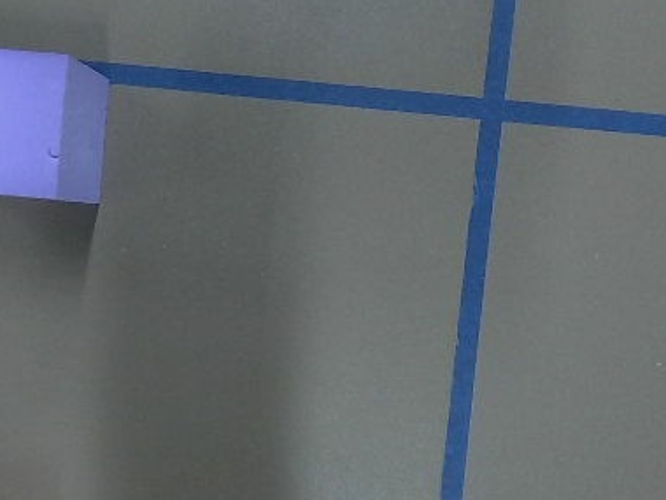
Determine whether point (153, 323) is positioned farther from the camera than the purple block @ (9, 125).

Yes.

